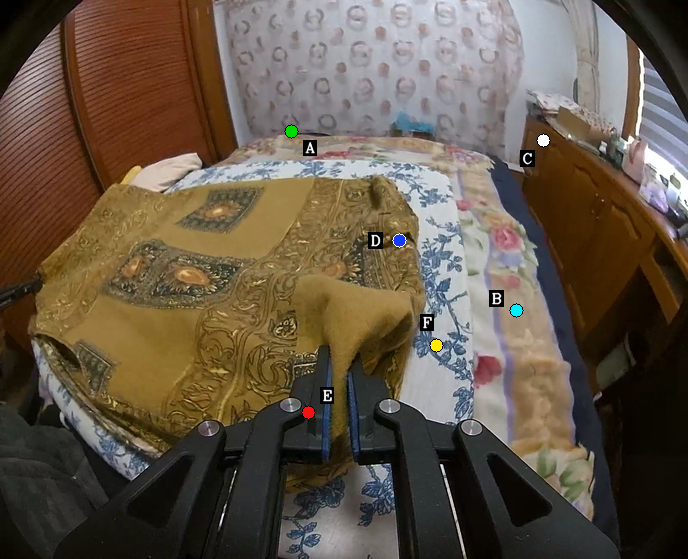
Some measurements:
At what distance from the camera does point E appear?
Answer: 7.6 cm
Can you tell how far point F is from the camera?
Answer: 17.1 cm
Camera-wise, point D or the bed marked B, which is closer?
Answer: point D
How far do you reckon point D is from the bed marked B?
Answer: 44.3 cm
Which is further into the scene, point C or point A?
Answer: point A
